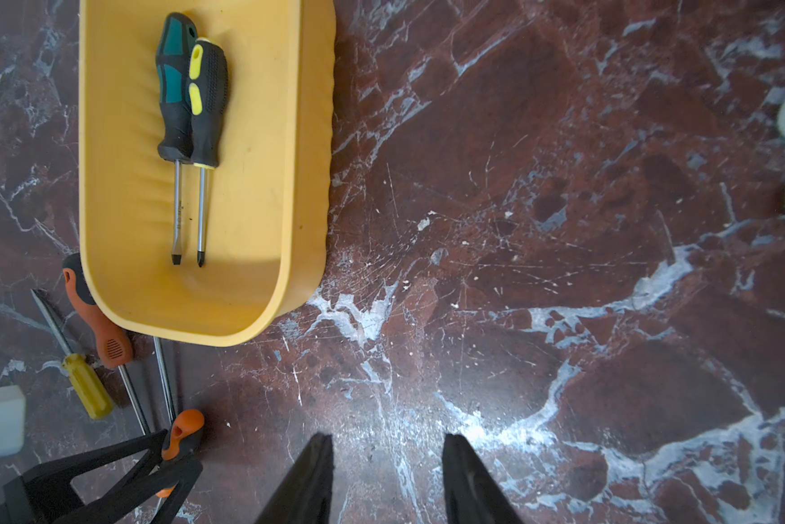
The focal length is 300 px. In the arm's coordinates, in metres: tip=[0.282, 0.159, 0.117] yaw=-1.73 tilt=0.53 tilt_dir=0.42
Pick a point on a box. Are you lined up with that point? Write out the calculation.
Box: pixel (267, 211)
Where the gripper would land: (439, 351)
Offset right in the image ≈ -0.131 m
Offset up in the image ≈ 0.089 m
Image right, in the arm's axes = (cos(yaw), sin(yaw)) = (cos(-1.73), sin(-1.73)) = (-0.159, -0.987)
Image up, in the arm's axes = (-sin(yaw), cos(yaw)) = (0.987, -0.159)
Move = offset right · image right + offset up · image up = -0.131 · (-0.159, -0.987) + 0.089 · (0.987, -0.159) = (0.109, 0.115) m
Target = tip + move = (0.282, 0.159) + (0.109, 0.115) = (0.391, 0.274) m
Length of the move = √(0.109² + 0.115²) = 0.158 m
Lined up (within 0.02 m)? 0.158 ≥ 0.02, so no
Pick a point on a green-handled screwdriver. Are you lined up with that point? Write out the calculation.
Green-handled screwdriver: pixel (174, 131)
Where the gripper would land: (439, 351)
Offset right in the image ≈ -0.199 m
Offset up in the image ≈ 0.146 m
Image right, in the arm's axes = (cos(yaw), sin(yaw)) = (cos(-1.73), sin(-1.73)) = (-0.159, -0.987)
Image up, in the arm's axes = (-sin(yaw), cos(yaw)) = (0.987, -0.159)
Move = offset right · image right + offset up · image up = -0.199 · (-0.159, -0.987) + 0.146 · (0.987, -0.159) = (0.176, 0.173) m
Target = tip + move = (0.282, 0.159) + (0.176, 0.173) = (0.458, 0.332) m
Length of the move = √(0.176² + 0.173²) = 0.247 m
Lined up (within 0.02 m)? 0.247 ≥ 0.02, so no
